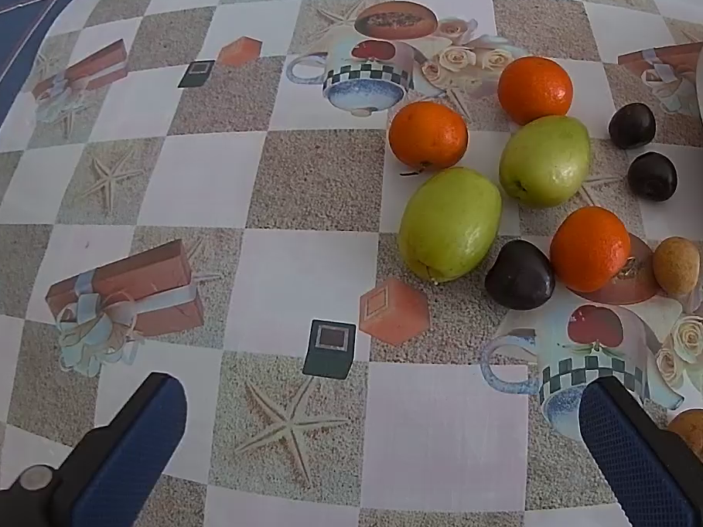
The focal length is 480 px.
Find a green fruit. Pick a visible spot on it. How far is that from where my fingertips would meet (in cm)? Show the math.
Where the fingertips would meet: pixel (378, 361), depth ≈ 13.1 cm
Green fruit: pixel (449, 221), depth ≈ 18.4 cm
Ahead = object depth - fingertip depth = 18.4 - 13.1 = 5.3 cm
Right of the fingertips ≈ 2.8 cm
Down from the fingertips ≈ -4.1 cm
Total distance = sqrt(ahead^2 + right^2 + down^2) = sqrt(5.3^2 + 2.8^2 + (-4.1)^2) = 7.3 cm
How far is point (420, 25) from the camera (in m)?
0.286
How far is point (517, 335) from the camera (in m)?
0.195
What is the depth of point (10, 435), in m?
0.186
